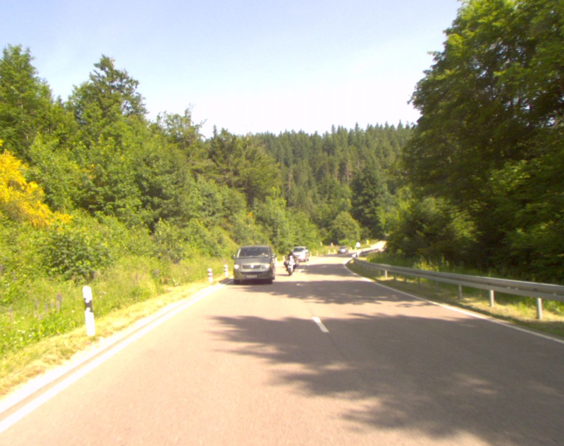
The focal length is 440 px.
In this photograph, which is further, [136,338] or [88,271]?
[88,271]

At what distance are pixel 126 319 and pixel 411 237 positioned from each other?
3539 cm

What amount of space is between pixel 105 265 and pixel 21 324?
8.61 meters

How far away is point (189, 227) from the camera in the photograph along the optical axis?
47.5 m

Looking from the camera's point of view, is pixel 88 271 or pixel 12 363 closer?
pixel 12 363

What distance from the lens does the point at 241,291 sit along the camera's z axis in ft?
61.1

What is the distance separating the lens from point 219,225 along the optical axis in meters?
55.9

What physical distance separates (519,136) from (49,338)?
82.7ft

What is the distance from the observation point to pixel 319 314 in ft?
38.0

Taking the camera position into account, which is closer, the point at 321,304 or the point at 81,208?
the point at 321,304

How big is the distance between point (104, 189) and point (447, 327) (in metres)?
28.8

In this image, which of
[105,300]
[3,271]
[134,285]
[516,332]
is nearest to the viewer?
[516,332]

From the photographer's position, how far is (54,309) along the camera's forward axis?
38.4ft

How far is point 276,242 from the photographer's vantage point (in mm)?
67317

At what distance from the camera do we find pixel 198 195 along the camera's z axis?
49.1 metres

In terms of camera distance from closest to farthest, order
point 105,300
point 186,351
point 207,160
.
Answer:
1. point 186,351
2. point 105,300
3. point 207,160

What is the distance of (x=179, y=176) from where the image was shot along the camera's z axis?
39.7 meters

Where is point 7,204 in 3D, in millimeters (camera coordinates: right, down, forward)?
(-13383, -903, 20138)

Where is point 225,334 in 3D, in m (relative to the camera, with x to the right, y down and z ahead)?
(-1.20, 2.30, 8.84)

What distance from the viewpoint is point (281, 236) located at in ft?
221

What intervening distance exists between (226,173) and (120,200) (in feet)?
131

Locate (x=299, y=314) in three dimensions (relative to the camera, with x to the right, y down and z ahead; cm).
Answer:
(40, 247, 1178)

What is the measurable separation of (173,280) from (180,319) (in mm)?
11995
